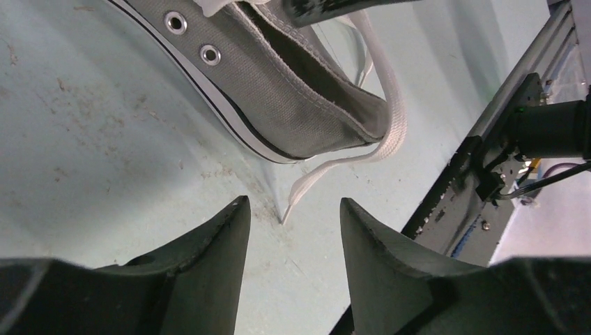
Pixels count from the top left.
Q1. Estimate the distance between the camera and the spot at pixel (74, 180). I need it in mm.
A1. 135

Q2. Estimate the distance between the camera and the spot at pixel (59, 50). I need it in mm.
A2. 133

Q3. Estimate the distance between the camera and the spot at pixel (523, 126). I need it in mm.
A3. 342

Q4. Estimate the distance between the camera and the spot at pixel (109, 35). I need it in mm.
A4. 143

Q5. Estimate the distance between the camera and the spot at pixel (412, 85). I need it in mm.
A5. 272

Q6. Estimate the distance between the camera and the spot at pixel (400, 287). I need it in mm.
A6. 66

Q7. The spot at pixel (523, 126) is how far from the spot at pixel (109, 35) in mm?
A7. 404

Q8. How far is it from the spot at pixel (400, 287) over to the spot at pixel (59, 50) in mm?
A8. 165

